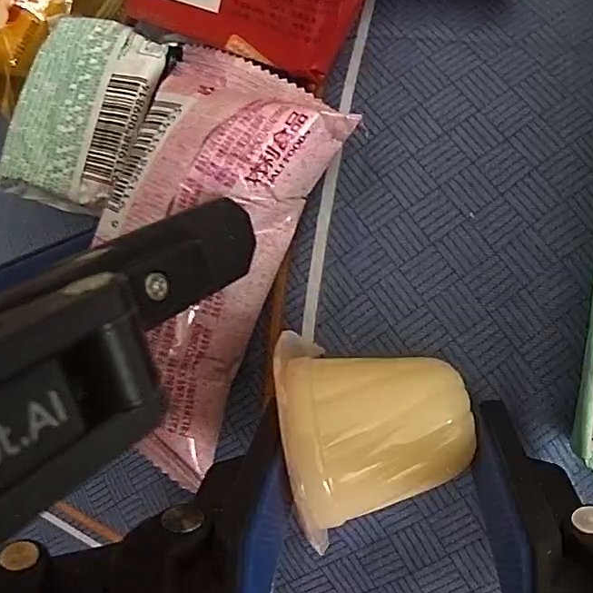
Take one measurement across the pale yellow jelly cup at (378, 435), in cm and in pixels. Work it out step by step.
True size: about 2.9 cm
Edges: (368, 359), (388, 505)
Apparent size = sqrt((388 - 368)^2 + (505 - 359)^2) = 147 px
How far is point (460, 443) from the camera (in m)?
0.104
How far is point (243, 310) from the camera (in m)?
0.132
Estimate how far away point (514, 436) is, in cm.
9.9
